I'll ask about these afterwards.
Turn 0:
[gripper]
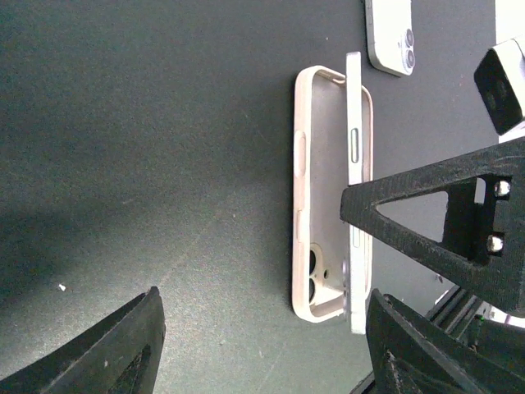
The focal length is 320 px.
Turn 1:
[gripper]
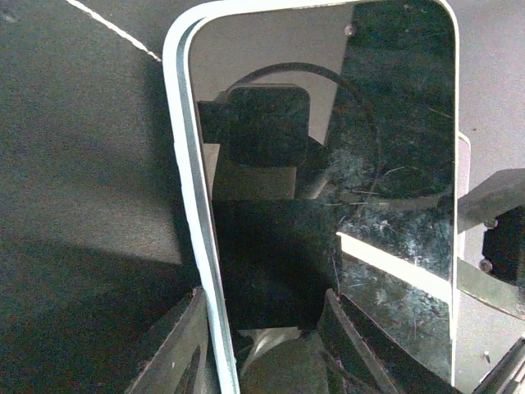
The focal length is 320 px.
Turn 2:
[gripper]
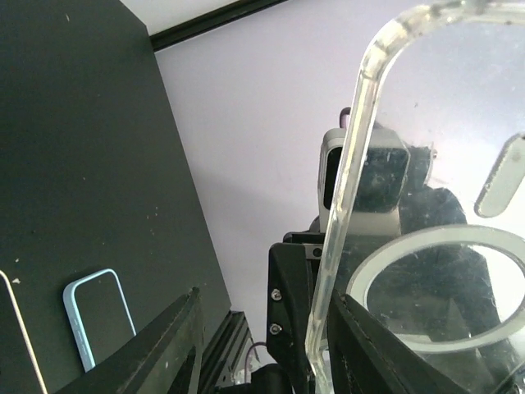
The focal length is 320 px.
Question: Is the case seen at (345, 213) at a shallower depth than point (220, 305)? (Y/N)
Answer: Y.

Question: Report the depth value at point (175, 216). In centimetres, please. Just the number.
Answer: 61.6

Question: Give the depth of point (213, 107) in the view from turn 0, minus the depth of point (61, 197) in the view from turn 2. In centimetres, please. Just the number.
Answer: -20.0

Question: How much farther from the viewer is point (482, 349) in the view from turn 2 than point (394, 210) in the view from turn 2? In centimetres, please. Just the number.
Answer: 2.0

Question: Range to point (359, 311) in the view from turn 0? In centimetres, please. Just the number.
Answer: 16.0

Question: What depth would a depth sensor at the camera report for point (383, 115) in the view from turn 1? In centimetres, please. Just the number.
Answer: 10.2

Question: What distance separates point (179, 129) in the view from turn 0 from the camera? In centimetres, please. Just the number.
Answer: 13.7

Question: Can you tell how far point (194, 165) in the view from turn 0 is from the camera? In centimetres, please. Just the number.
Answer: 14.3

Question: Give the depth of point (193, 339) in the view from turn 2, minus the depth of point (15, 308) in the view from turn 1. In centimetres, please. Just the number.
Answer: 2.0

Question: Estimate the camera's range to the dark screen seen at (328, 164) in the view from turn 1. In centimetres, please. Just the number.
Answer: 9.9

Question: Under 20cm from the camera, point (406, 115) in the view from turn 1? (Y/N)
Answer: Y.

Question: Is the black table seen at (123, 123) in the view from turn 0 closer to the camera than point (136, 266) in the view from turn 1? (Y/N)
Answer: N.

